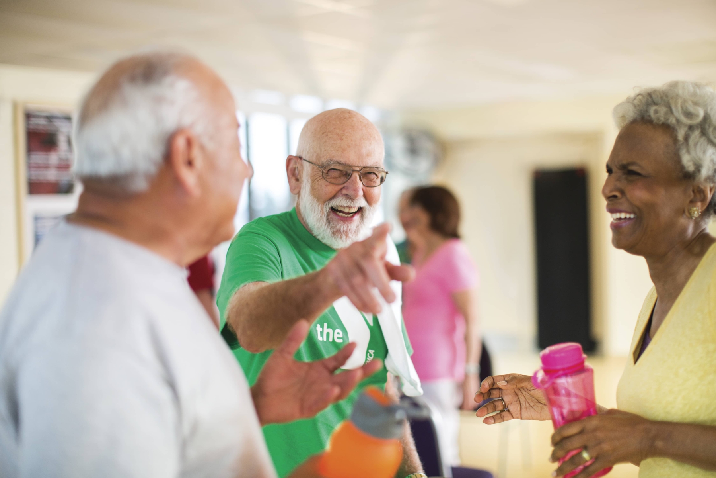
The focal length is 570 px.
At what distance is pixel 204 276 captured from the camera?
157 inches

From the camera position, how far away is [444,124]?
8086mm

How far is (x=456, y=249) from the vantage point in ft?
11.6

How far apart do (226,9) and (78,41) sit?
4.54 ft

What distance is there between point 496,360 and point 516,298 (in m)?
1.07

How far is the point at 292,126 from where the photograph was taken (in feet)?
23.7

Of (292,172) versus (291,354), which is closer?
(291,354)

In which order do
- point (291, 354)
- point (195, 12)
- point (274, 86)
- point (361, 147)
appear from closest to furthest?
1. point (291, 354)
2. point (361, 147)
3. point (195, 12)
4. point (274, 86)

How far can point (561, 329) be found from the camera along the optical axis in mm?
7715

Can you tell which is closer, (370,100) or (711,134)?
(711,134)

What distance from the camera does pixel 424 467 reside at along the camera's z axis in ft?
7.49

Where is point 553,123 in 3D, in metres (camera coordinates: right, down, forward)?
(2.55, -1.50, 7.48)

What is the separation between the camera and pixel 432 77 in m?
5.87

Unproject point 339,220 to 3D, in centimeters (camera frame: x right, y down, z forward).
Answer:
(-5, -5, 162)

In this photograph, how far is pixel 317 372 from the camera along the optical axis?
3.34ft

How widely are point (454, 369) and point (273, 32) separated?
2.55 m

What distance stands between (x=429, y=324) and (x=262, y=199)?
380 cm

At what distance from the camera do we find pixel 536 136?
7977 mm

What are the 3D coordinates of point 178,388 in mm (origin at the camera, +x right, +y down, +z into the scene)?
(-223, 185, 714)

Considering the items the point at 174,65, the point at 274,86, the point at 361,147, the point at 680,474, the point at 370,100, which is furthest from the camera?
the point at 370,100

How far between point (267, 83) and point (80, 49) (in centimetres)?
190

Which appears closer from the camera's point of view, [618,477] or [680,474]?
[680,474]

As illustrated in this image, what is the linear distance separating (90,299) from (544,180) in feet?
25.4
